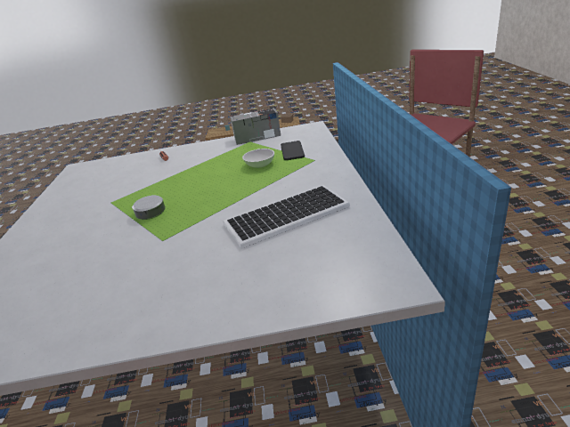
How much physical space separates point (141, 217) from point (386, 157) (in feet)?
2.275

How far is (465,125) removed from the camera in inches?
89.61

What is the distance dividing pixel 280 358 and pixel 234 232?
0.866 metres

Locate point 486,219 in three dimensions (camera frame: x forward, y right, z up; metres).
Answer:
(0.631, 0.320, -0.009)

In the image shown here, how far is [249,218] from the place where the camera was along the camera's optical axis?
3.291 ft

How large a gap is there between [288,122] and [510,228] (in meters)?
1.576

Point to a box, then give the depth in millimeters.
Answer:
(256,125), 1504 millimeters

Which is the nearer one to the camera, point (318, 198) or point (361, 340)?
point (318, 198)

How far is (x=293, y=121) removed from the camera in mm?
2870

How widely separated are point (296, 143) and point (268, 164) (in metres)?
0.179

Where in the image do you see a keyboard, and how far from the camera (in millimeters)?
(283, 215), 995 millimeters

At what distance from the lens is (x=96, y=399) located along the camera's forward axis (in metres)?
1.575

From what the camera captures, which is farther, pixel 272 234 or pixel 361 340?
pixel 361 340

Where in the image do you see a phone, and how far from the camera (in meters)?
(292, 150), 1.370 meters

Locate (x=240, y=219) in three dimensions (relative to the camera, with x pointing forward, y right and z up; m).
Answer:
(1.006, -0.114, -0.015)

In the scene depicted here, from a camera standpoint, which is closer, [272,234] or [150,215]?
[272,234]

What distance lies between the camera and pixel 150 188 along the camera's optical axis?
1.285m

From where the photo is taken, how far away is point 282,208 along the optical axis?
1.023 meters

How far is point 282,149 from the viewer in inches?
54.71

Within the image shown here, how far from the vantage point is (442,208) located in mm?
788

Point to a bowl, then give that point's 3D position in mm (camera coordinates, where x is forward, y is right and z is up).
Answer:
[257, 157], at (1351, -92, 192)
